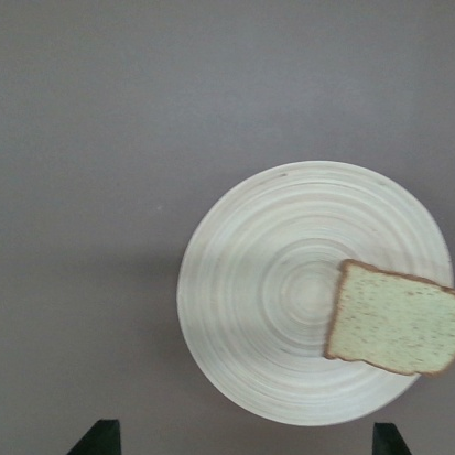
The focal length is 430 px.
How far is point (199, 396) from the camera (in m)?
0.522
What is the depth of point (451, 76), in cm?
45.7
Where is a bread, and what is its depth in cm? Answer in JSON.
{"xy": [400, 324], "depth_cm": 46.6}
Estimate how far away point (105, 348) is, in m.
0.500
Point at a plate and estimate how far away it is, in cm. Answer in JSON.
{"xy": [263, 256], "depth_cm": 47.4}
